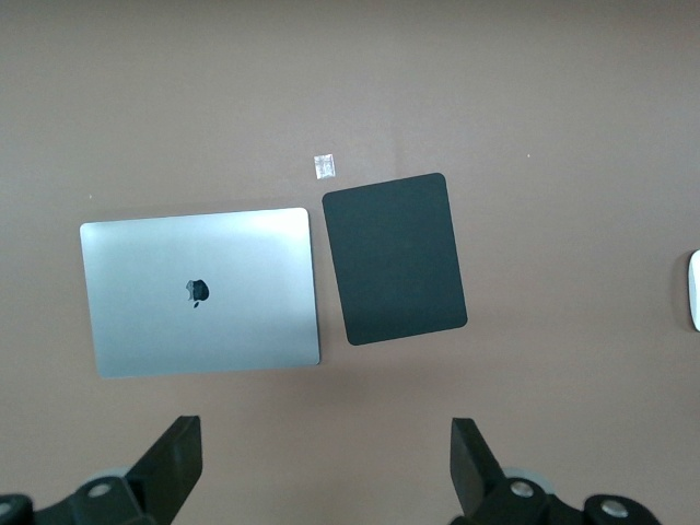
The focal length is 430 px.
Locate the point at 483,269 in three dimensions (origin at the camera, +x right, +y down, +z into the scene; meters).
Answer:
(0.173, 0.003, 0.563)

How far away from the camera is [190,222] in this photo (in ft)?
1.811

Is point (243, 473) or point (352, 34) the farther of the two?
point (243, 473)

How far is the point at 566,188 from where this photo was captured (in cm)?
55.2

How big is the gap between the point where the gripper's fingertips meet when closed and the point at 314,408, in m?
0.440

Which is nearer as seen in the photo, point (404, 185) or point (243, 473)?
point (404, 185)

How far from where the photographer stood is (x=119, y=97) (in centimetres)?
54.9

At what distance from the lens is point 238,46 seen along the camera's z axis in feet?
1.777

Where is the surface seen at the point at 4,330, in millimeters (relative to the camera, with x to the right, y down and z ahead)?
(-480, 88, 579)

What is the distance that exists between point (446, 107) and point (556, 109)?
14.1cm

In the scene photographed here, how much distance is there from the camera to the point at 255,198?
1.832ft

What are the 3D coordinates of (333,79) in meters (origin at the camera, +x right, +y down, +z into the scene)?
(-0.026, -0.242, 0.544)

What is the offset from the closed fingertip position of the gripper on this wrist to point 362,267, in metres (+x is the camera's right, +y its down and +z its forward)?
(0.022, -0.062, 0.400)

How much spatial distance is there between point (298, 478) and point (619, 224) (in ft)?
1.825

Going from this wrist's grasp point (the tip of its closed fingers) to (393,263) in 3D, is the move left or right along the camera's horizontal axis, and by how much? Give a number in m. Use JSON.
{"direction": "right", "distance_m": 0.063}

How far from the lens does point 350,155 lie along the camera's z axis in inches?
21.74

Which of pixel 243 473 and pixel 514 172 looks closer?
pixel 514 172

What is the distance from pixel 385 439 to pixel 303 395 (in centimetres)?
12.9

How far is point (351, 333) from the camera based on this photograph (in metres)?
0.573

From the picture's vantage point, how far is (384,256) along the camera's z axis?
0.563 m

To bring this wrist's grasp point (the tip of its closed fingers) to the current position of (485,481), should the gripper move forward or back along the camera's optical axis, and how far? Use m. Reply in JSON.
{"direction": "back", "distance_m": 0.052}

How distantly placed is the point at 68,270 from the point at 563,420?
0.707 meters

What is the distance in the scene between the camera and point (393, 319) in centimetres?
57.0

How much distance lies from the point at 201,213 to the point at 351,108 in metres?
0.240

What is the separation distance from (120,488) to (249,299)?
0.457 metres
